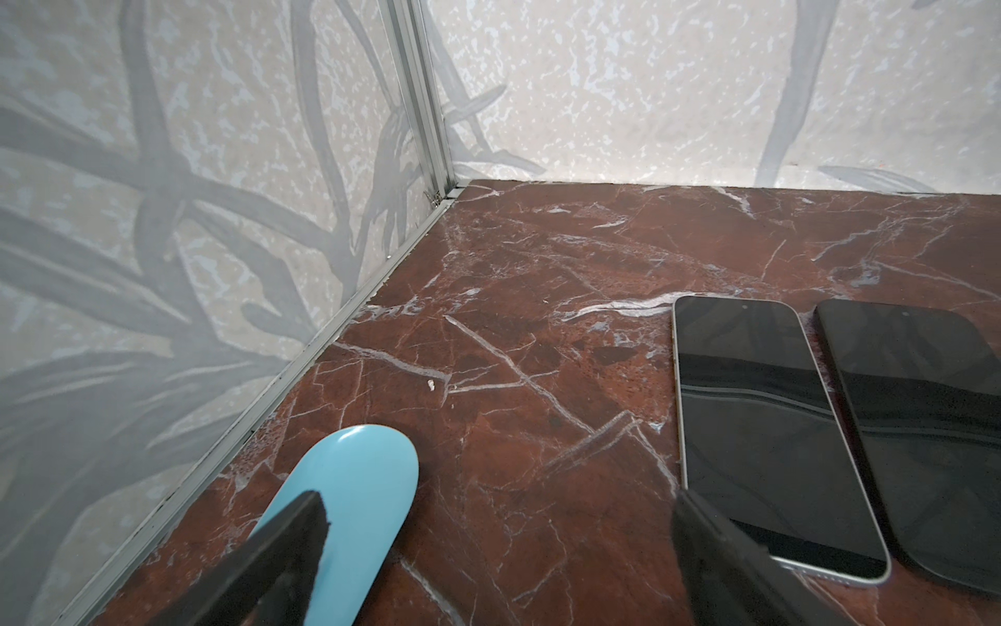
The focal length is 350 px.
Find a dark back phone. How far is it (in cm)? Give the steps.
Pixel: (766, 459)
Opposite edges: (683, 477), (835, 419)
Span in the image = sqrt((835 - 683)^2 + (477 - 419)^2) = 163 px
True span ≈ 8.3 cm
Depth = focal length * true span / span in the image = 350 * 8.3 / 163 = 17.8 cm
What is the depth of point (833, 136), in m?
0.338
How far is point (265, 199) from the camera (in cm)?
29.8
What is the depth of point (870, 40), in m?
0.293
